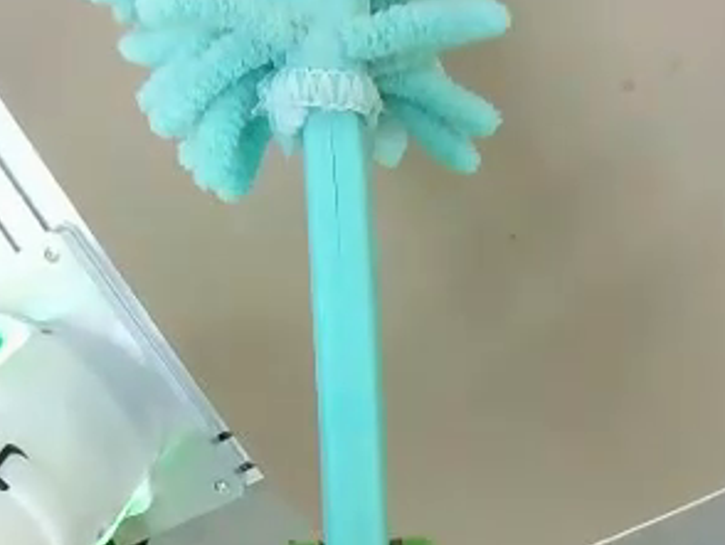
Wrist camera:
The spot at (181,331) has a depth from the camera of 45.1 centimeters.
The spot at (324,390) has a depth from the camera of 12.5 centimeters.
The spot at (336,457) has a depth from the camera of 12.3 centimeters.
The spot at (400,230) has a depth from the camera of 42.2 centimeters.
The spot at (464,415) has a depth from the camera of 45.4 centimeters.
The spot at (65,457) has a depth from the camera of 51.5 centimeters.
